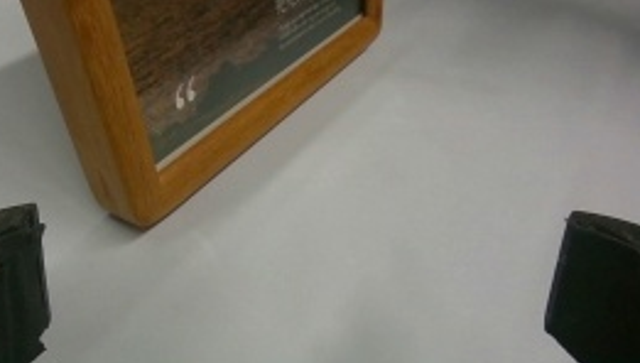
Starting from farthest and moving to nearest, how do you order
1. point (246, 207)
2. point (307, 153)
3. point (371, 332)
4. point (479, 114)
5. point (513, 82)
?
point (513, 82), point (479, 114), point (307, 153), point (246, 207), point (371, 332)

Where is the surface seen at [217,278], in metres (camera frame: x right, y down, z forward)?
(-0.033, 0.031, 0.164)

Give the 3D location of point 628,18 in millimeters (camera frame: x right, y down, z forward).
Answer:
(196, -104, 376)

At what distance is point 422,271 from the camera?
0.616 feet

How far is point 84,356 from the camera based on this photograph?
0.446ft

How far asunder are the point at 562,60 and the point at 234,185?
0.216 m

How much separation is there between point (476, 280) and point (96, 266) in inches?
5.01

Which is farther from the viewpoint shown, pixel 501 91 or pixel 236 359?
pixel 501 91

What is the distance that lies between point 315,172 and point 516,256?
0.079m

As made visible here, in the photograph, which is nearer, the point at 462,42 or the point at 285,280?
the point at 285,280

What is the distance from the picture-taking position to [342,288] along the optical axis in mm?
174

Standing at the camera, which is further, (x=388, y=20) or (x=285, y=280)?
(x=388, y=20)

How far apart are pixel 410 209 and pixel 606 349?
0.124 m

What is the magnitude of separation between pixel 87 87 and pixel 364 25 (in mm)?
159

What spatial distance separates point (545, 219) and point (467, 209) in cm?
3.3

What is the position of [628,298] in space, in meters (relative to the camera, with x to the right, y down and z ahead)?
(0.043, 0.017, 0.080)

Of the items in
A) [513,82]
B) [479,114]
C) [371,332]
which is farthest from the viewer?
[513,82]

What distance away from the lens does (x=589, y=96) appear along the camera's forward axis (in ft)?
0.969

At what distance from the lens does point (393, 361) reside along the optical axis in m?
0.161

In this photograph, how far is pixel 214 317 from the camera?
0.155m

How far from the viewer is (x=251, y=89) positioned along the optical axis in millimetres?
198

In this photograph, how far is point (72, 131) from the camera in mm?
150

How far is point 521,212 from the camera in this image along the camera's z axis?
221 mm
